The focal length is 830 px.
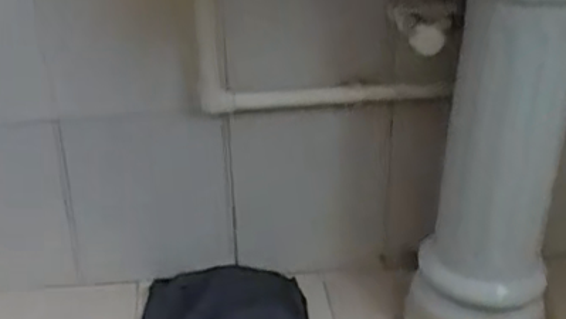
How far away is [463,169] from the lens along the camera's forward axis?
110.0cm

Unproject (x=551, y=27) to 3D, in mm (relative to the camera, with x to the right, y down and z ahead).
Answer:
(302, -149, 944)

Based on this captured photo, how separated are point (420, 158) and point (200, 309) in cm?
40.6

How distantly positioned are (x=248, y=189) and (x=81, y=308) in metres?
0.34

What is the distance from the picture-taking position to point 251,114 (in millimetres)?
1238

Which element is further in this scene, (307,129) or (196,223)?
(196,223)

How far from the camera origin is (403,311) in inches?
47.72

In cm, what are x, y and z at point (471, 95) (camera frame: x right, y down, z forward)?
(23.3, -7.9, 103.7)

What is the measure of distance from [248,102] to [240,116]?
0.04m

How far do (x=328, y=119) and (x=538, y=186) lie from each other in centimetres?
33.0

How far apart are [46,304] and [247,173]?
381 mm

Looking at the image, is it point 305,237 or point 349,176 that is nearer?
point 349,176

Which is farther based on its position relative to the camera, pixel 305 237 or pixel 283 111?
pixel 305 237

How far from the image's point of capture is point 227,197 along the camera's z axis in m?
1.45

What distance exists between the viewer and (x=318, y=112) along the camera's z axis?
124.7cm

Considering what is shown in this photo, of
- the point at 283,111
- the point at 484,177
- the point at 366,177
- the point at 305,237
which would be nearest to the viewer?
the point at 484,177

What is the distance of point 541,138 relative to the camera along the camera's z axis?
1041 mm

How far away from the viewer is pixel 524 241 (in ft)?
3.69

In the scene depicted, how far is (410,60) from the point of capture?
1159 millimetres

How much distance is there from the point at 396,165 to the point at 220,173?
0.961 feet

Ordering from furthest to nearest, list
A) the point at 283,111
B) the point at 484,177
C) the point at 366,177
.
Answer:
the point at 366,177 > the point at 283,111 > the point at 484,177

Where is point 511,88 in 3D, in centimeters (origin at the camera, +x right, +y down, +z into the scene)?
(27.2, -8.5, 100.1)

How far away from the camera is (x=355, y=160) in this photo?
1355mm
